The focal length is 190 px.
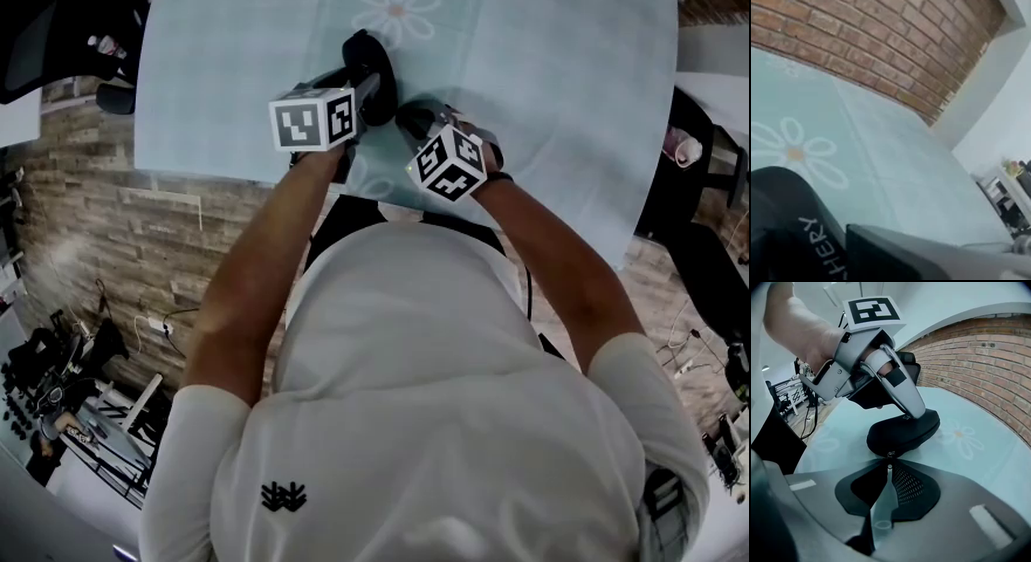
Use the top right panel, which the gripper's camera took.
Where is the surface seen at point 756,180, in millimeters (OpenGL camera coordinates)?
(-80, -27, -93)

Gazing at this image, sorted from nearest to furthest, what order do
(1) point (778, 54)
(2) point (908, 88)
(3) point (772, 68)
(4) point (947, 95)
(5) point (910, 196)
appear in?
(5) point (910, 196)
(3) point (772, 68)
(1) point (778, 54)
(2) point (908, 88)
(4) point (947, 95)

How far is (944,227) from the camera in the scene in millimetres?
326

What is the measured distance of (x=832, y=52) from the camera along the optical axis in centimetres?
59.8

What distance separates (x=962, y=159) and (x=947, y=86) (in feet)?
1.28

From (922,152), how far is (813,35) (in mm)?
489

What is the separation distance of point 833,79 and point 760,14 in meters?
0.31

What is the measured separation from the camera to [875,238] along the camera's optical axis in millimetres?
80

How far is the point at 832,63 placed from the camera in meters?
0.62

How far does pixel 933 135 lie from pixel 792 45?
23.52 inches

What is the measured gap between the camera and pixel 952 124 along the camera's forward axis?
1.03 metres

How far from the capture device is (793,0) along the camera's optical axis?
433 millimetres

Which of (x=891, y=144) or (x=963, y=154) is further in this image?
(x=963, y=154)

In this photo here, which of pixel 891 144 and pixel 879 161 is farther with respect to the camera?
pixel 891 144

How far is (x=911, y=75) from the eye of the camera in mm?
826

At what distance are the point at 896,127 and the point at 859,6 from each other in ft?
1.34

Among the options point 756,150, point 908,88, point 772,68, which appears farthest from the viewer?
point 908,88

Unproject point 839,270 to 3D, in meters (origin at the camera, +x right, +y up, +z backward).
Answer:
(-0.022, -0.074, -0.091)

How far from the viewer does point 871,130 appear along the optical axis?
425 mm

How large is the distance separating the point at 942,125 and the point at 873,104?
576 mm

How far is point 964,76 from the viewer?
995 mm

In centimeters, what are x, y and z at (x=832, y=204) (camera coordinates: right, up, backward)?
(-6.1, -7.4, -19.9)

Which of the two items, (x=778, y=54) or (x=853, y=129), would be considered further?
(x=778, y=54)
